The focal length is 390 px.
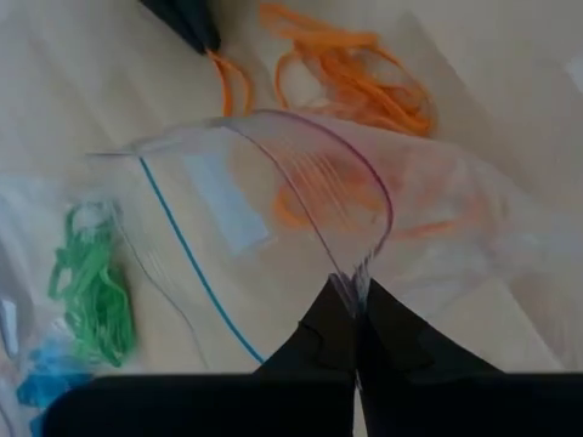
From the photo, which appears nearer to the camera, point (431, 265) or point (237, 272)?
point (431, 265)

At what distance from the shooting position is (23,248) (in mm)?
358

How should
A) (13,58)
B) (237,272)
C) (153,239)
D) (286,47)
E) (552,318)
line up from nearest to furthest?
1. (552,318)
2. (286,47)
3. (237,272)
4. (153,239)
5. (13,58)

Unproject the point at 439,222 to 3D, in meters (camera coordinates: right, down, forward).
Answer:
(0.086, 0.002, 0.223)

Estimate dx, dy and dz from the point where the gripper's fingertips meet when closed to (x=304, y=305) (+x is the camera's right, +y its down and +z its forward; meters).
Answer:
(-0.009, 0.039, 0.157)

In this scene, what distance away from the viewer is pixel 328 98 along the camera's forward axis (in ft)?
0.781

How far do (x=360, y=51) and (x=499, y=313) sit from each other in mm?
174

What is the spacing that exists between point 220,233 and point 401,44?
0.168 m

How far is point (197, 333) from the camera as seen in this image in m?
0.303

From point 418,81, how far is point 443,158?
46mm

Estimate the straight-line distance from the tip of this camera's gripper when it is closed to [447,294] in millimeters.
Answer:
145

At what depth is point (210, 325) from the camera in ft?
0.976

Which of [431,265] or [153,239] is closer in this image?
[431,265]

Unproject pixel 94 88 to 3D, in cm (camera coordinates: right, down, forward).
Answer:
(-14.7, -9.8, 30.5)

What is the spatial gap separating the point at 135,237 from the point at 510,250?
262 mm

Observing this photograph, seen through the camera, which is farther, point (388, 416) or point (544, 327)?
point (544, 327)

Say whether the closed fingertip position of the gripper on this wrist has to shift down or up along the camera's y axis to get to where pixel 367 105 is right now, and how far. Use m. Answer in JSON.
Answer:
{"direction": "up", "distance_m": 0.087}

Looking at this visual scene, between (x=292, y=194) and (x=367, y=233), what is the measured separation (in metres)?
0.055

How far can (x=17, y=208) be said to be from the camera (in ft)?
1.160

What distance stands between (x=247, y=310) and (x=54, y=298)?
17.0 cm

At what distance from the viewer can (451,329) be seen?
0.232m

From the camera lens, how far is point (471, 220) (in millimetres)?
217

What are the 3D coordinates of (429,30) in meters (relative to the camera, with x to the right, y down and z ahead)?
(0.077, -0.104, 0.213)

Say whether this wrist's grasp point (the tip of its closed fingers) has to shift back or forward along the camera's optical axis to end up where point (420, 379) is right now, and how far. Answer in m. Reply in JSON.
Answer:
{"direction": "back", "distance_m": 0.053}

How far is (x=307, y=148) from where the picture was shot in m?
0.249

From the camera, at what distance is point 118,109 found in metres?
0.299

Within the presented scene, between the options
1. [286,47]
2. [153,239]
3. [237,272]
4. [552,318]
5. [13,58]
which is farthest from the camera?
[13,58]
